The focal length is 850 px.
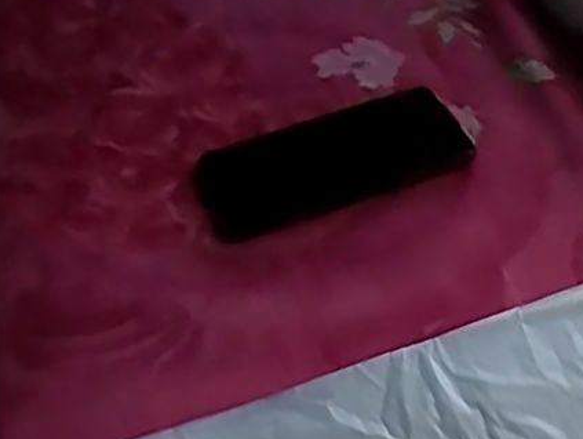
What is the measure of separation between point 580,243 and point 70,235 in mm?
299

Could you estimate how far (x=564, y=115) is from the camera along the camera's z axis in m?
0.532

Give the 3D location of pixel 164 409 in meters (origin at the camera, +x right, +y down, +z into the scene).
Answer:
(-0.064, 0.096, 0.431)

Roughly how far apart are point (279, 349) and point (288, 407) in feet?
0.121

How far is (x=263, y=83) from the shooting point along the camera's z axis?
60.1 cm

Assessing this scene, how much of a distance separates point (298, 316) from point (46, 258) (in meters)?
0.157

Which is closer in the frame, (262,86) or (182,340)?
(182,340)

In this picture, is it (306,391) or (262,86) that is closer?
(306,391)

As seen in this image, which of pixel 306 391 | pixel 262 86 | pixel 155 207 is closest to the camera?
pixel 306 391

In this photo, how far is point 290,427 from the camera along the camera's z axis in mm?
416

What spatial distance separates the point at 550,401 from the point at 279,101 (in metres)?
0.279

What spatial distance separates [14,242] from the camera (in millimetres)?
522

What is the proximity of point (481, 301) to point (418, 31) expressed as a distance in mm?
236

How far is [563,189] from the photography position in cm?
49.7

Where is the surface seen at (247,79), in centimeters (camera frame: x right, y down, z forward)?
(-3.0, -9.6, 60.2)

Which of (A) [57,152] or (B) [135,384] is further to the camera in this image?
(A) [57,152]

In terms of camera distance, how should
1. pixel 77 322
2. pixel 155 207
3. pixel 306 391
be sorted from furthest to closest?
1. pixel 155 207
2. pixel 77 322
3. pixel 306 391

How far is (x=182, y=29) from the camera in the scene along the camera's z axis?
23.98 inches

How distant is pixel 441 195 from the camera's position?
1.667 feet

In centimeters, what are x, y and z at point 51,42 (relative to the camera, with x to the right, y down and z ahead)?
(-17.7, -13.1, 66.3)

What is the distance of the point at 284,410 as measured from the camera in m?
0.423

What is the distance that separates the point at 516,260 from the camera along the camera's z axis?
47.1cm
